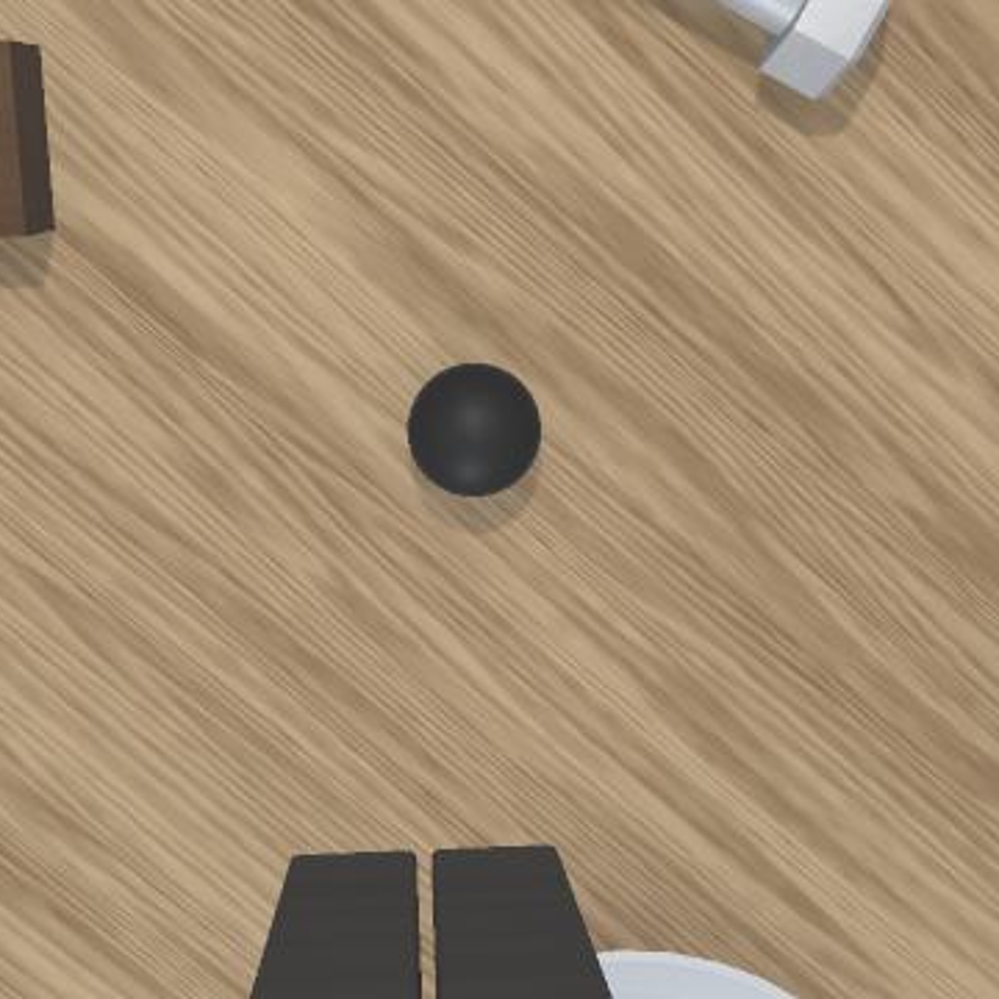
How far ahead of the fingertips is the ball at (473, 428), measured along the gripper's pointing direction (cm)? Digits only.
=> 23.9
Compute the x-y correction (tool frame, no approach) needed to point the gripper at the ball at (473, 428). Give it in cm. Digits only. Use signs: + is left and down.
=> [-1.5, -0.3]
Lining up with the point at (276, 253) — what's the left/right and up/down move for the gripper (cm)? Digits only. Count left and down as positive.
=> [+3.2, -4.1]
The point at (997, 317), relative to the gripper: left side or right side?
=> right
if the hand moves 10 cm straight ahead, does it still fall short of the point at (997, 317)
(yes/no)
=> yes
